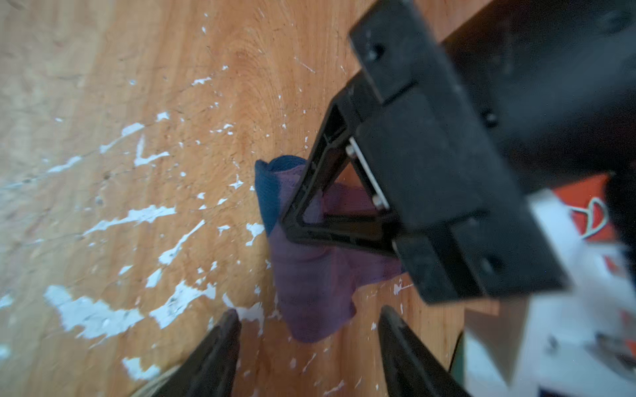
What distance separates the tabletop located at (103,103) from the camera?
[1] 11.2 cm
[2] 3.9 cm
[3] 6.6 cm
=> [1] 11.2 cm
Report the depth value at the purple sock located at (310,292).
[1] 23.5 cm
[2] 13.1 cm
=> [2] 13.1 cm
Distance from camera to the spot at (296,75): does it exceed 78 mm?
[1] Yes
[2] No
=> [1] Yes
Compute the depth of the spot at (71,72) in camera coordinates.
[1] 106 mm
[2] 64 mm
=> [1] 106 mm
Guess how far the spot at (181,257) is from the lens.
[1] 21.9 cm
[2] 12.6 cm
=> [2] 12.6 cm
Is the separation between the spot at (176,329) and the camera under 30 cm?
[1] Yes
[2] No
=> [1] Yes
